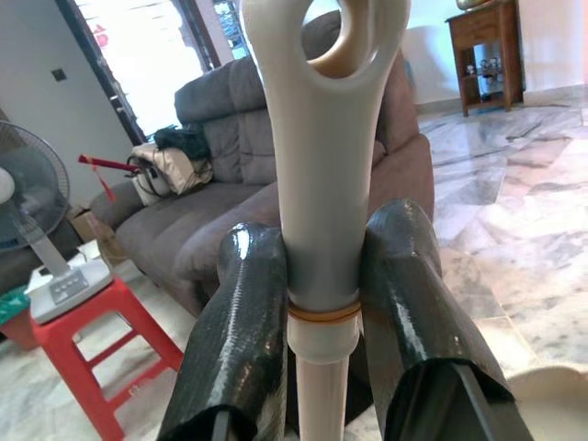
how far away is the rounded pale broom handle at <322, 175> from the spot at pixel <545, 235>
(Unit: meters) 1.414 m
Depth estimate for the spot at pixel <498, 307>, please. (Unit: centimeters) 104.0 cm
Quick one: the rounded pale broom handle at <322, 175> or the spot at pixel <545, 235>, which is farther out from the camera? The spot at pixel <545, 235>
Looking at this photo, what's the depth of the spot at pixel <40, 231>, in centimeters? 106.7 cm
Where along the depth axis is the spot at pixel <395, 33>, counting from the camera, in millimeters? 69 mm
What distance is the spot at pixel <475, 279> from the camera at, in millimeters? 1162 mm
